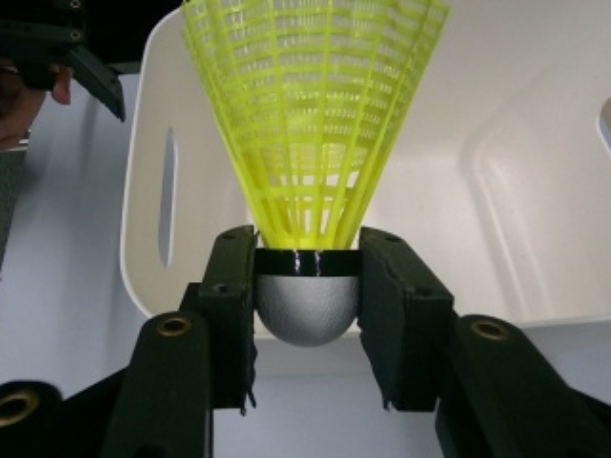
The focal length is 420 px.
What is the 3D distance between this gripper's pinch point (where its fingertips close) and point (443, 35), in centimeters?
21.8

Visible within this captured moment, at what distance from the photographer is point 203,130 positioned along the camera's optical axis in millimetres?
271

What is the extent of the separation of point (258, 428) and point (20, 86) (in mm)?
275

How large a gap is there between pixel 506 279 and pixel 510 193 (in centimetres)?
6.8

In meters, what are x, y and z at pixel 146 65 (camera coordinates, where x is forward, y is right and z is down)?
(0.194, -0.078, -0.079)

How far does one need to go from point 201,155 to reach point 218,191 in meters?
0.040

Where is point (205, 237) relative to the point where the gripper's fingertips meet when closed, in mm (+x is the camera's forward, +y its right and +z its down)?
(158, -64, -1)

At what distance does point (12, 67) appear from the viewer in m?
0.258

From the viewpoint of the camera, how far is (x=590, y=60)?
260mm

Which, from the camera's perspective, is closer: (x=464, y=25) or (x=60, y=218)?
(x=464, y=25)

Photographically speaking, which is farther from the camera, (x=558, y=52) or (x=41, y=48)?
(x=558, y=52)

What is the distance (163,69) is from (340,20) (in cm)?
16.3

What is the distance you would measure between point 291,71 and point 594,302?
26.7 cm

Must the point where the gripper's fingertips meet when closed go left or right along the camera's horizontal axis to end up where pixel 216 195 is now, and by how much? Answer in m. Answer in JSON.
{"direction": "left", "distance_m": 0.064}

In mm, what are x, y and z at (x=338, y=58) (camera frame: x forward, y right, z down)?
(82, 6, -33)

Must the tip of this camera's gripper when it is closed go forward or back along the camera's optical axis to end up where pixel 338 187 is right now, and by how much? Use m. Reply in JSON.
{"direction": "back", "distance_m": 0.023}

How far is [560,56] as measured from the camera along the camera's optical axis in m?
0.272

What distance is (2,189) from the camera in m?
1.074

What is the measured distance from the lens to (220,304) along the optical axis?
0.071m

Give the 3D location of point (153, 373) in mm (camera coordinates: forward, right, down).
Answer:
(56, -21, 20)

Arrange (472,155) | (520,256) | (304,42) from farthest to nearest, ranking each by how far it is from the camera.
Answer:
(472,155), (520,256), (304,42)

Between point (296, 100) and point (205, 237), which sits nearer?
point (296, 100)

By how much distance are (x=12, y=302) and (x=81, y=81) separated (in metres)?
0.178

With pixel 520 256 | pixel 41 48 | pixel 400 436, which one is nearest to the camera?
pixel 41 48

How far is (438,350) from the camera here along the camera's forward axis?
0.075 m

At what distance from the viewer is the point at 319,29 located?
0.079 meters

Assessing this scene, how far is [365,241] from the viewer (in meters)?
0.096
